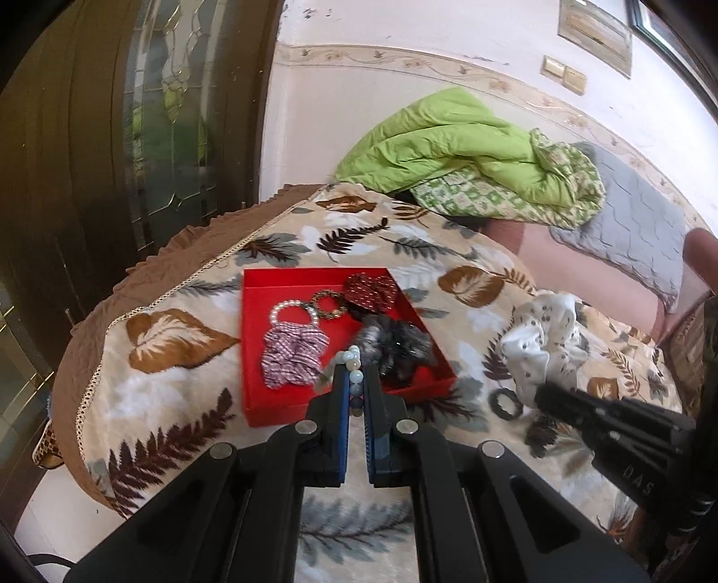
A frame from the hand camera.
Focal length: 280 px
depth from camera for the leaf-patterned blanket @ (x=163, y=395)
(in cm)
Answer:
22.7 centimeters
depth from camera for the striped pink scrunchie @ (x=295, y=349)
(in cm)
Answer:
29.8 centimeters
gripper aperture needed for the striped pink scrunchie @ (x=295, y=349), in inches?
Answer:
2.4 inches
